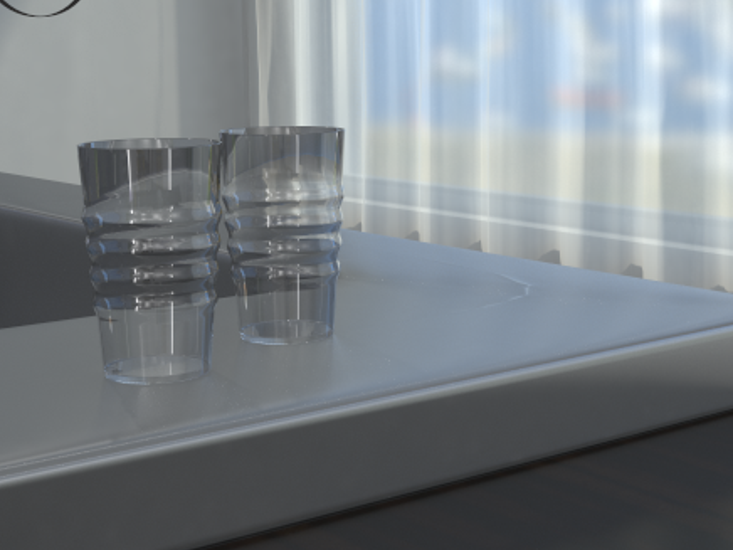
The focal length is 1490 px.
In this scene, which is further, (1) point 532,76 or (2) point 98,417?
(1) point 532,76

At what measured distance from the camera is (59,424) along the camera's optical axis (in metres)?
0.69

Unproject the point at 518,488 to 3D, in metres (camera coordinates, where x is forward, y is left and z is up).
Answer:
(0.76, -0.08, -0.11)

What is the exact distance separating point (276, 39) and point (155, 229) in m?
4.59

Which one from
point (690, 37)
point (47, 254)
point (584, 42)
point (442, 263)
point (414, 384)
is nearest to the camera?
point (414, 384)

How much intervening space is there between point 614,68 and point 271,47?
1649 mm

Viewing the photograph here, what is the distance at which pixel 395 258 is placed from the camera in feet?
3.78

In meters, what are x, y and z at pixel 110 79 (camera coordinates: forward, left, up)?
(5.29, 0.90, 0.69)

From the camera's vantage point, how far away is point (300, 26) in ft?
17.0

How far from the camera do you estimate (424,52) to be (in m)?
4.57

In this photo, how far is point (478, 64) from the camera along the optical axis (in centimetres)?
445

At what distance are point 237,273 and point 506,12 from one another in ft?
11.5

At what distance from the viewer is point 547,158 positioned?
4.25 metres

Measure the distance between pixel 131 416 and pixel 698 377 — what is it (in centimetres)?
35

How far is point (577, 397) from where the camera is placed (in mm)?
814

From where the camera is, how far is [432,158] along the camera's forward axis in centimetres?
456

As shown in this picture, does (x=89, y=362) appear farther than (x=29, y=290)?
No

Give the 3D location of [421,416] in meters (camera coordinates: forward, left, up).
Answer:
(0.75, -0.03, -0.07)

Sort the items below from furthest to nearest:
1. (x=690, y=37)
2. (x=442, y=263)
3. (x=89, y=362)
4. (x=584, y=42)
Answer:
(x=584, y=42) > (x=690, y=37) > (x=442, y=263) > (x=89, y=362)

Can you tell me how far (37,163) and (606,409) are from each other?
4547 mm

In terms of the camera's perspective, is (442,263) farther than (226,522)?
Yes

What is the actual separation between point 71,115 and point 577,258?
202 cm

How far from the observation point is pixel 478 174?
177 inches
